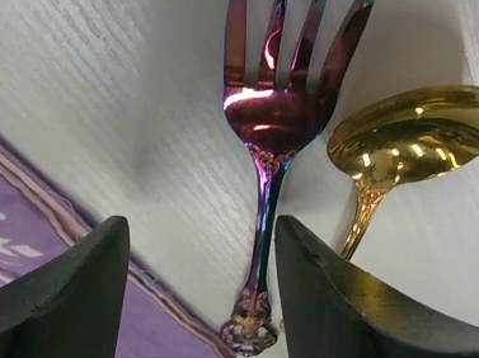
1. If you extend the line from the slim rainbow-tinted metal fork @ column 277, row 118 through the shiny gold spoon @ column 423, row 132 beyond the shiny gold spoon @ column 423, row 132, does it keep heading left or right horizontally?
Right.
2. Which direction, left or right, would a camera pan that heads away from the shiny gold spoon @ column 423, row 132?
Left.
